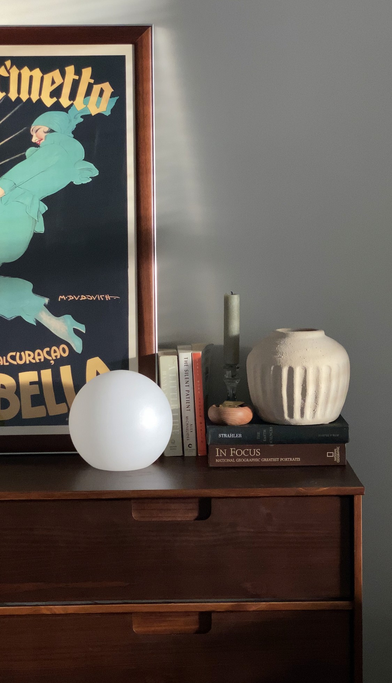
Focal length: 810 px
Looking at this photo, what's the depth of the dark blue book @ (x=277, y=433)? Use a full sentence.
As far as I can tell, the dark blue book @ (x=277, y=433) is 5.3 ft from the camera.
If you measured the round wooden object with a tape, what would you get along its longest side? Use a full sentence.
The estimate for the length of the round wooden object is 0.3 ft.
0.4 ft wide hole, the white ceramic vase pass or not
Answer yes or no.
no
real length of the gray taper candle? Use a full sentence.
The real-world length of the gray taper candle comes to approximately 0.5 ft.
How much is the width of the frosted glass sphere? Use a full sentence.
The physical width of the frosted glass sphere comes out to 0.7 ft.
